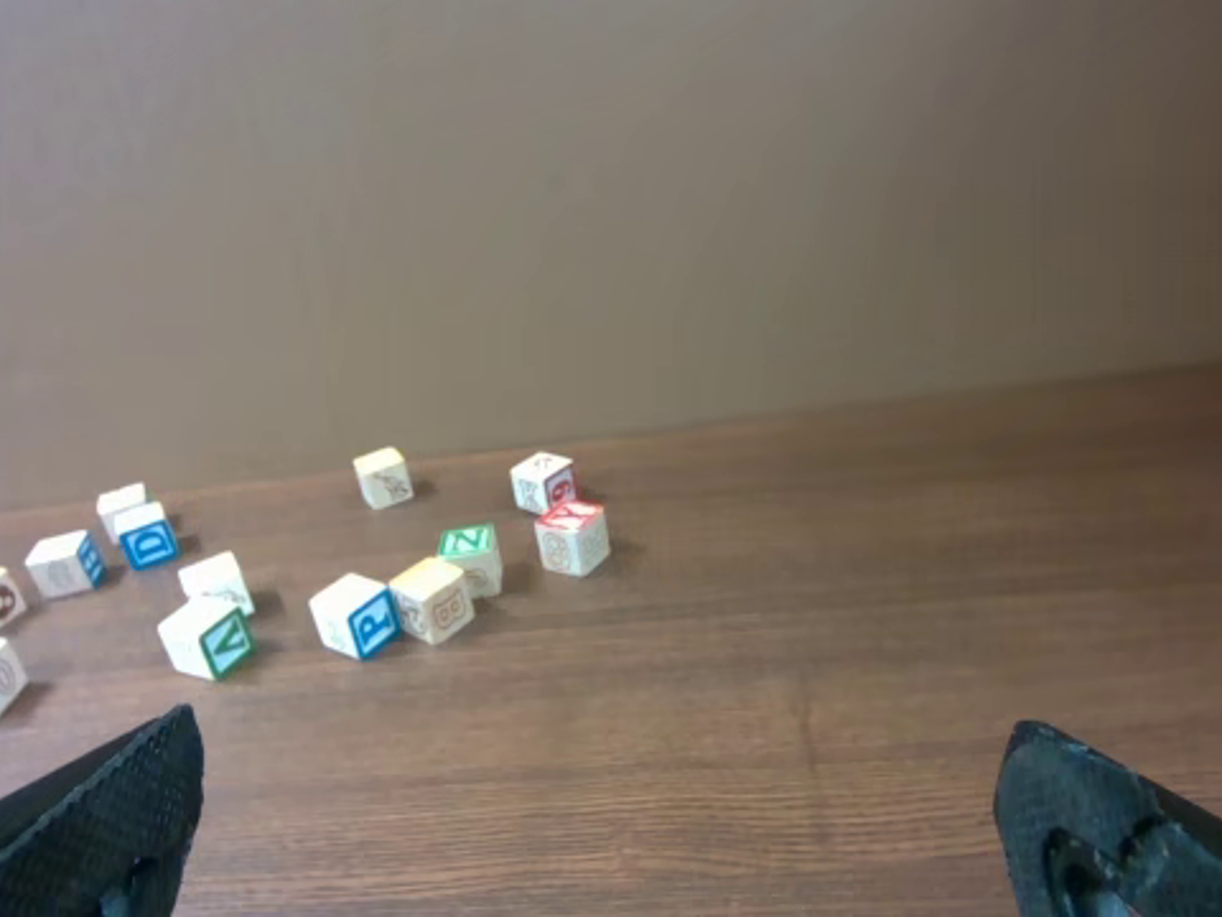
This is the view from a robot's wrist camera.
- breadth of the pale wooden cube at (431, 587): 0.038 m.
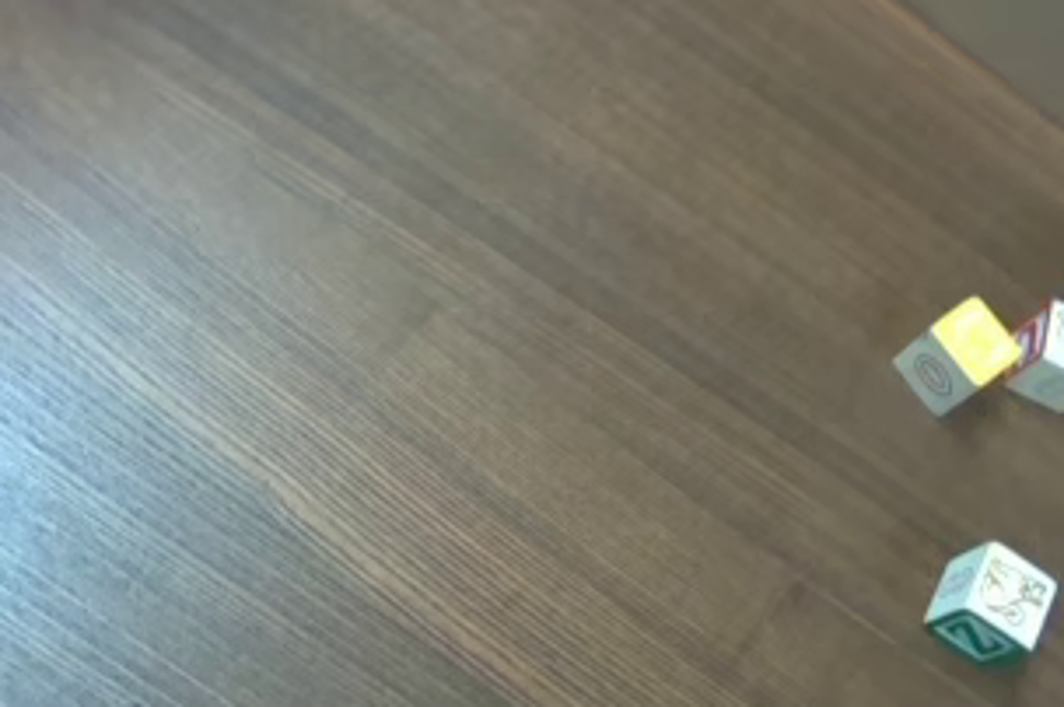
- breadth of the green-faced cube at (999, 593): 0.039 m.
